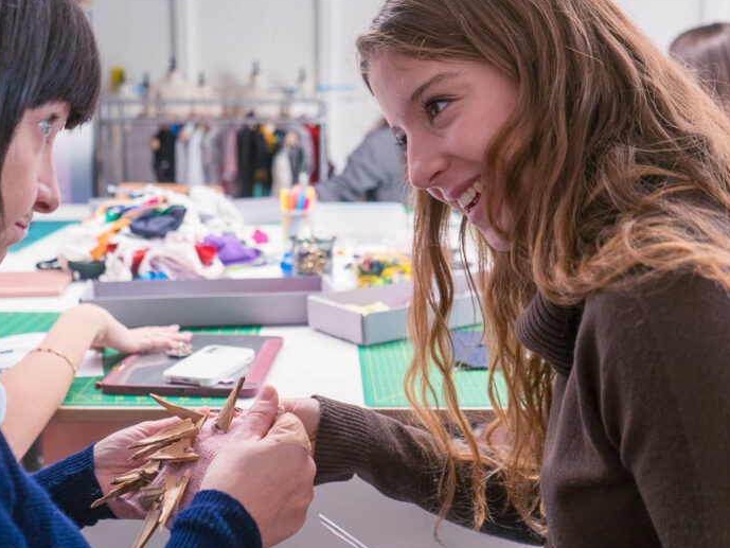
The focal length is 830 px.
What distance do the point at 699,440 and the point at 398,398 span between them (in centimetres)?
84

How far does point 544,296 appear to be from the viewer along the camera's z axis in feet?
3.03

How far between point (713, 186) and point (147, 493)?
796 millimetres

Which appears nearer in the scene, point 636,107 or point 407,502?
point 636,107

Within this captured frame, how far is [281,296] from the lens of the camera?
1.99 metres

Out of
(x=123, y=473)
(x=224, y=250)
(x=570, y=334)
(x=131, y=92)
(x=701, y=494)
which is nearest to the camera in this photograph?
(x=701, y=494)

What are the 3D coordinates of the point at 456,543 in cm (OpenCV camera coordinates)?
(18, 53, 166)

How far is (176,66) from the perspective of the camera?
7.06m

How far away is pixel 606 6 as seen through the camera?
1.04m

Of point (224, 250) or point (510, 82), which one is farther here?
point (224, 250)

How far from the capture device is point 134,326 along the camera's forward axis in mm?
1888

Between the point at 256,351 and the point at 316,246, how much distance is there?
0.76 meters

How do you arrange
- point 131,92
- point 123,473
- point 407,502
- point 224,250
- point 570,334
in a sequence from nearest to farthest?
1. point 570,334
2. point 123,473
3. point 407,502
4. point 224,250
5. point 131,92

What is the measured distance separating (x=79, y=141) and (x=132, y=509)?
19.9 ft

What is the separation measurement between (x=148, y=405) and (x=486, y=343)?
0.60 metres

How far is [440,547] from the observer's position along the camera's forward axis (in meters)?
1.65

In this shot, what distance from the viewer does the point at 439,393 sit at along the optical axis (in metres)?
1.63

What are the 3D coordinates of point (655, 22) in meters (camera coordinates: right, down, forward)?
(2.51, -2.18, 7.40)

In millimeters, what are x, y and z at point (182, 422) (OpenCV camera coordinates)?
(-259, 211, 1172)

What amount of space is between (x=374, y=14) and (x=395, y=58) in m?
0.10

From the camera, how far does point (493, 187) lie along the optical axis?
1.03 metres

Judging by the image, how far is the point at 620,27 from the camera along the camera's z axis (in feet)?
3.39

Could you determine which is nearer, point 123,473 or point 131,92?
point 123,473
